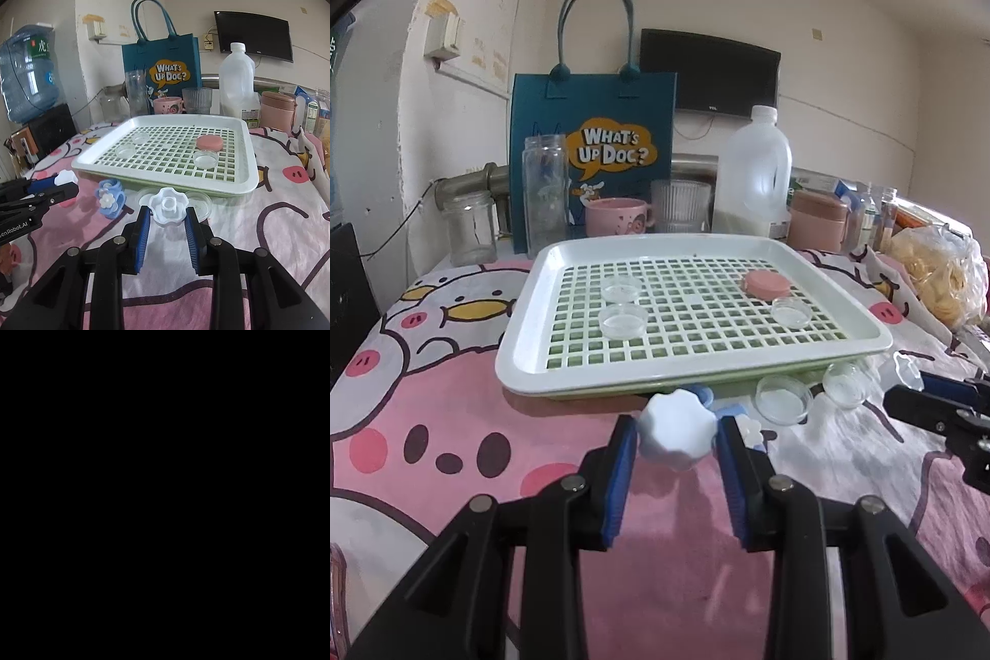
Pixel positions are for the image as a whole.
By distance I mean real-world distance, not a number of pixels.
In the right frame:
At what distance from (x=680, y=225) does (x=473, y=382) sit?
1.141ft

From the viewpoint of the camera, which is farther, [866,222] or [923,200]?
[923,200]

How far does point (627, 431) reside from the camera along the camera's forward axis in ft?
0.345

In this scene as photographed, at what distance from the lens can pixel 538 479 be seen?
151 mm

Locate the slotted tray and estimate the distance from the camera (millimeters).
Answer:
[528,325], 228 millimeters

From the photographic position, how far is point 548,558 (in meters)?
0.049

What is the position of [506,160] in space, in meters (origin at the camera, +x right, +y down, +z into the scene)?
(-0.514, -0.563, 0.832)

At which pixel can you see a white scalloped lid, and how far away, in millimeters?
[677, 430], 108 millimeters

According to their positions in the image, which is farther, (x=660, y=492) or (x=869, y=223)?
(x=869, y=223)

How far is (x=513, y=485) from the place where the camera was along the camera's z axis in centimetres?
14.5

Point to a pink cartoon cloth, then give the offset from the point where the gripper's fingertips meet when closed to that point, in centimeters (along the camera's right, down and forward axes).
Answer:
(453,422), offset (-15.0, 2.1, 4.4)

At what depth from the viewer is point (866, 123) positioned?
54.85 inches

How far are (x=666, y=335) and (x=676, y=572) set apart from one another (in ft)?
0.577

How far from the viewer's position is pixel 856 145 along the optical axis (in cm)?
148.2

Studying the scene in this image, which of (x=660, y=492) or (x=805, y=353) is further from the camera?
(x=805, y=353)

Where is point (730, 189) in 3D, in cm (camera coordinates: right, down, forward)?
(10.3, -21.3, 42.7)

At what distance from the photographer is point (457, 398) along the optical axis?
0.189 metres

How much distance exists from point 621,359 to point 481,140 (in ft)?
2.572

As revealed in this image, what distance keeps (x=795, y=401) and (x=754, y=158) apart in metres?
0.357

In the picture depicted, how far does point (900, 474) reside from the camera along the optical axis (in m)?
0.139
